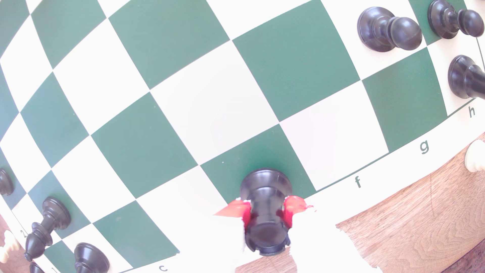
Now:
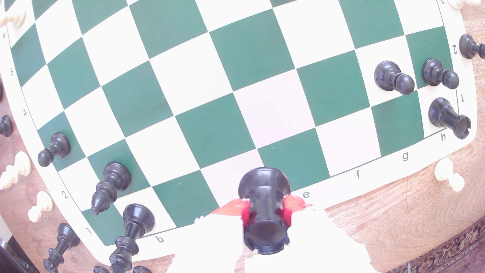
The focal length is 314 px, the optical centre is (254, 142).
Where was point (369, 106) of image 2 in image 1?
[359, 79]
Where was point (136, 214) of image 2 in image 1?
[85, 256]
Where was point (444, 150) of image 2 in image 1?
[475, 130]
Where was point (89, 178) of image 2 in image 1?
[35, 216]
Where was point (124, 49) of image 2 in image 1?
[32, 64]
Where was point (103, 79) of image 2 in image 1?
[19, 102]
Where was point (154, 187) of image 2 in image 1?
[94, 224]
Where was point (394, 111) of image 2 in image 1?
[399, 81]
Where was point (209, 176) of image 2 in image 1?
[148, 206]
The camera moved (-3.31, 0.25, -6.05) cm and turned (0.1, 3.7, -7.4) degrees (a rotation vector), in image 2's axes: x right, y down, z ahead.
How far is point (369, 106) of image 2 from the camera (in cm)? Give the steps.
Same point in image 1: (359, 79)
Lens distortion: too large to triangulate
Estimated depth ≈ 17.7 cm
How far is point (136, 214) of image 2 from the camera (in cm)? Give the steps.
Same point in image 1: (85, 256)
Lens distortion: too large to triangulate
Estimated depth ≈ 19.6 cm
